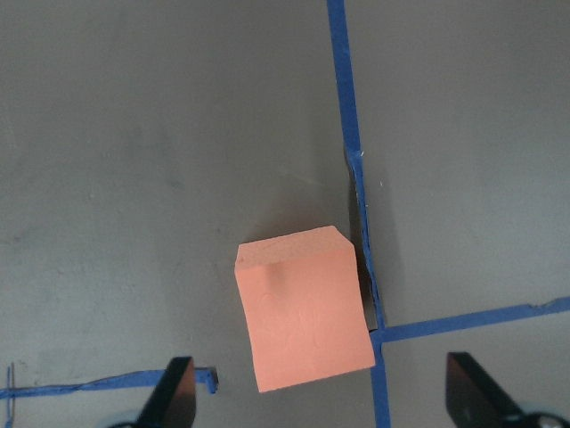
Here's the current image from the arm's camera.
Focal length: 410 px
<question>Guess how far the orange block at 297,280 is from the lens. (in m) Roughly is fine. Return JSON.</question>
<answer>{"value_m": 0.19}</answer>
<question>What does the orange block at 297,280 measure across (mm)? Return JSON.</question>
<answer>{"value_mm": 55}</answer>
